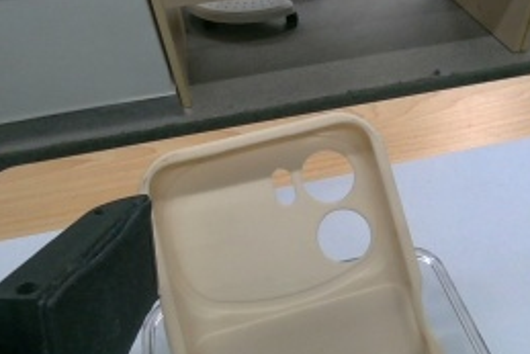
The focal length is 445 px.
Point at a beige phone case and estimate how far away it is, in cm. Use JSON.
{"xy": [295, 289], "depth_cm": 14.9}
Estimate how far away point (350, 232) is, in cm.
25.5
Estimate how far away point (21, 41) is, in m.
1.153
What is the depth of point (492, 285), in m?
0.226
